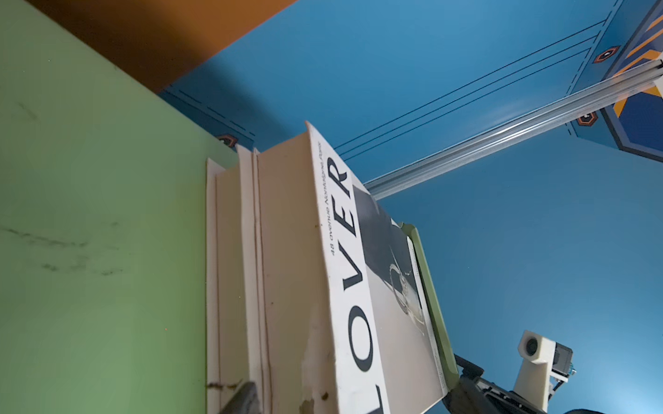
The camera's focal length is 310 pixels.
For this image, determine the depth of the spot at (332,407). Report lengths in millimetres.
130 millimetres.
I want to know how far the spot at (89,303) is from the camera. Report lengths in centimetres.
12.7 centimetres.
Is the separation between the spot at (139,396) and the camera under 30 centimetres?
Yes.
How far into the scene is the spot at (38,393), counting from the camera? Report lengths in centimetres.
10.6 centimetres.
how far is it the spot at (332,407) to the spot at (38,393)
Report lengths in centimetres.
9.9 centimetres.
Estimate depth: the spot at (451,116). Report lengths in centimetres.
65.9 centimetres.
